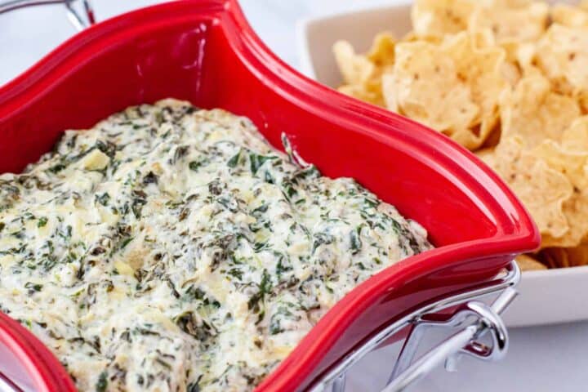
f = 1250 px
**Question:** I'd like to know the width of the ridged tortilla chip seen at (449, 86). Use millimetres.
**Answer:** about 47 millimetres

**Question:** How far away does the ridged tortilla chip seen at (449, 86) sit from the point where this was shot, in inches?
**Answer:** about 20 inches

